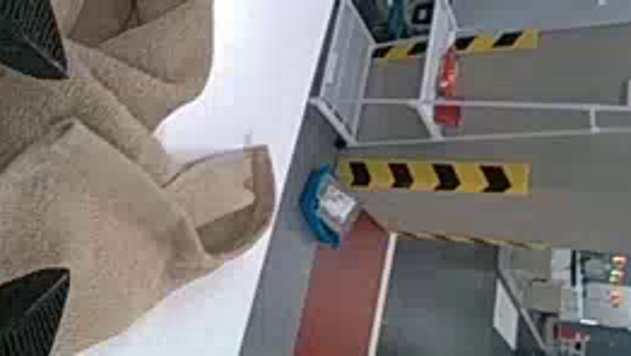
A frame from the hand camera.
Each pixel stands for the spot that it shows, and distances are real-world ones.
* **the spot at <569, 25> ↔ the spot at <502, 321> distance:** 17.5 ft
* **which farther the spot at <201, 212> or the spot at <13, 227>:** The spot at <201, 212>
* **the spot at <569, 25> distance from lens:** 7.4 ft
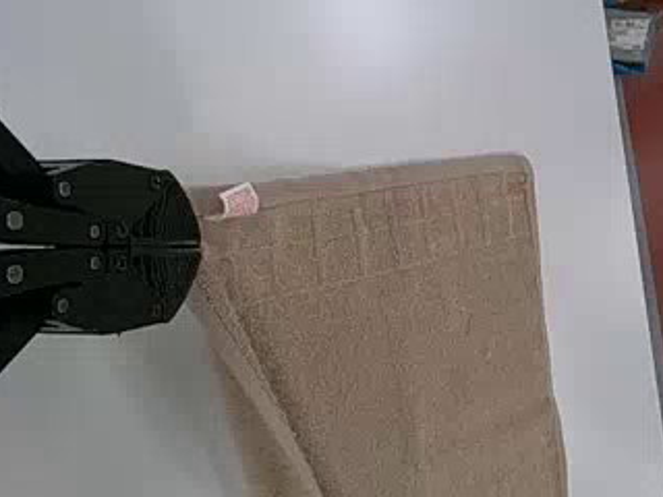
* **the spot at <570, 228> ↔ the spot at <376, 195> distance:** 0.7 ft
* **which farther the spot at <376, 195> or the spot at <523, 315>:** The spot at <523, 315>
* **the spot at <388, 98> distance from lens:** 1.1 ft
